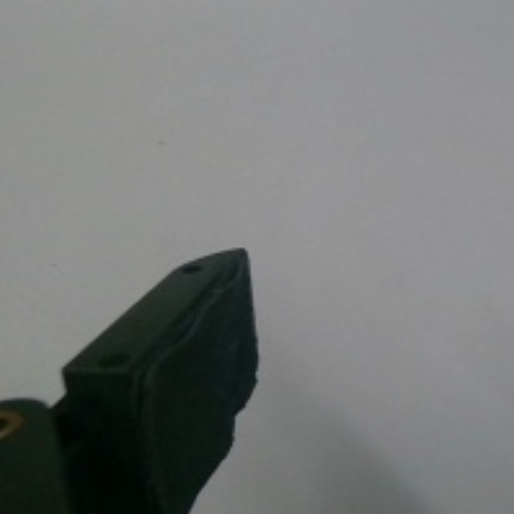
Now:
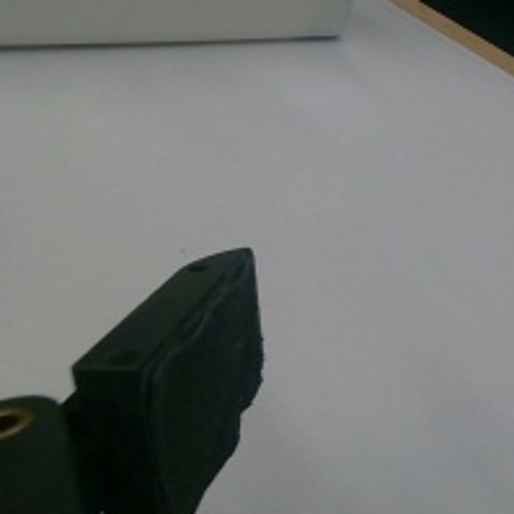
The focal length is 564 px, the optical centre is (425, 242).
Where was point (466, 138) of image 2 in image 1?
[488, 26]
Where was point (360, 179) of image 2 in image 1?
[373, 69]
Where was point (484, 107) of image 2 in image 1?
out of view
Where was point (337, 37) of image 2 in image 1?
out of view
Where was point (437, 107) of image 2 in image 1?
out of view
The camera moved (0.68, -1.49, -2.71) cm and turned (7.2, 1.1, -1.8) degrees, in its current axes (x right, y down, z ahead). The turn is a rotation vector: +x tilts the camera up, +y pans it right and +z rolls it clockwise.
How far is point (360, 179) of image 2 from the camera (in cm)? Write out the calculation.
Match in image 1: (373, 69)
Lens distortion: small
Corrected for the turn = (373, 69) rotated by (-7.2, -1.1, 1.8) degrees = (368, 142)
Disparity in y = 142 - 179 = -37 px
Pixels from centre = 142 - 242 = -100 px
Depth = (focal length * move down - pixels from centre * move ahead) / disparity = (564 * (-1.49) - (-100) * (-2.71)) / (-37) = (-840.36 - 271) / (-37) = -1111.36 / (-37) = 30.0 cm
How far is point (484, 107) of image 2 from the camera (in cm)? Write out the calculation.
Match in image 1: out of view, so can't triangulate
Depth by eye: about 41.5 cm
